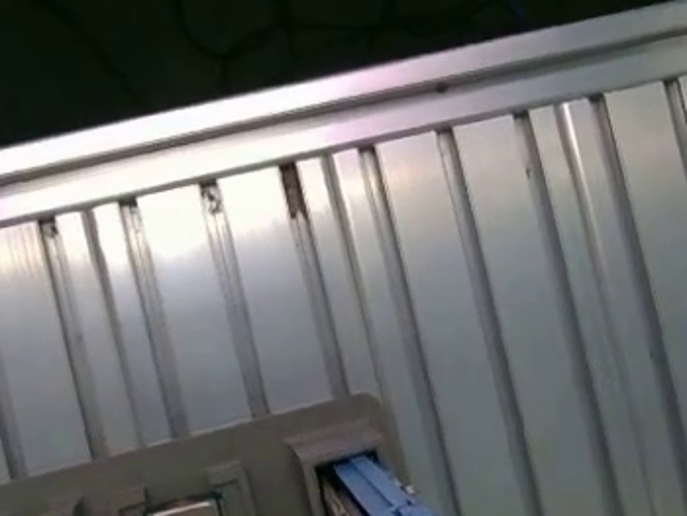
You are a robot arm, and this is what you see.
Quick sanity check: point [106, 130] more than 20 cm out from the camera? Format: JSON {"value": true}
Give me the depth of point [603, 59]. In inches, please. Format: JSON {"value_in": 16.6}
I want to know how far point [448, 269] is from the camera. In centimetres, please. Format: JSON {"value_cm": 39.5}
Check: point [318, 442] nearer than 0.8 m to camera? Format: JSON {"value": true}
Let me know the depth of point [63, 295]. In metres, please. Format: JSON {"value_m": 0.366}
